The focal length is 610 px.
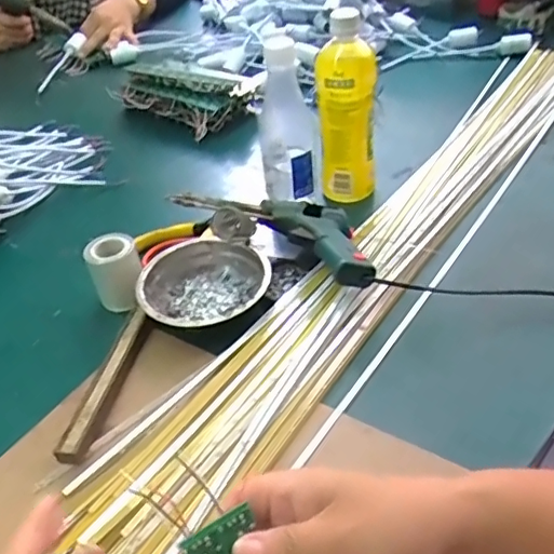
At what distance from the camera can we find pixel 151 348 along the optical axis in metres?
0.567

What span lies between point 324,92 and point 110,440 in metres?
0.396

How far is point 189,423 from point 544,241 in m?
0.421

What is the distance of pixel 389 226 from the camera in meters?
0.629

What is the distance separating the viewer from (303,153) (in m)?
0.678

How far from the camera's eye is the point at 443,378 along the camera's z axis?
539 millimetres

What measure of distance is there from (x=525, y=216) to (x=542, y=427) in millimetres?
232

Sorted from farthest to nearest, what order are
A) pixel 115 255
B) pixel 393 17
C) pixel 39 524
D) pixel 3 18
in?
pixel 3 18
pixel 393 17
pixel 115 255
pixel 39 524

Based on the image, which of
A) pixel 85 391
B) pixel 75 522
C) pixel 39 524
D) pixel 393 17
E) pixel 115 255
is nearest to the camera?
pixel 39 524

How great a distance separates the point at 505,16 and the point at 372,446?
25.75 inches

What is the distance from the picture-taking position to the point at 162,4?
4.062ft

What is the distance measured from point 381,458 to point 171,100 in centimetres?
60.4

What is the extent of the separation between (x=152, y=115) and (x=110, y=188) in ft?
0.528

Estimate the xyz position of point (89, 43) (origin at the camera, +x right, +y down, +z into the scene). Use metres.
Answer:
(-0.326, -0.404, 1.071)

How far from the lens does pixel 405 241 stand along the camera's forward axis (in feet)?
2.011

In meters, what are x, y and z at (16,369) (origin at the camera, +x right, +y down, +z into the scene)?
(-0.246, 0.088, 0.574)

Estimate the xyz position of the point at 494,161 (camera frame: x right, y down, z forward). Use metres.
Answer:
(0.255, -0.135, 0.722)

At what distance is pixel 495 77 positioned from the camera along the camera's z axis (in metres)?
0.810

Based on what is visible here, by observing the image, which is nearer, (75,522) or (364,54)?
(75,522)

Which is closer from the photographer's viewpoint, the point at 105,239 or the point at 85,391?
the point at 85,391

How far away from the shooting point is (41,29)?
1.174 m

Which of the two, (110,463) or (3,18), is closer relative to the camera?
(110,463)

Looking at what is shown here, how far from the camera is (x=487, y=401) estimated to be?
0.530 m
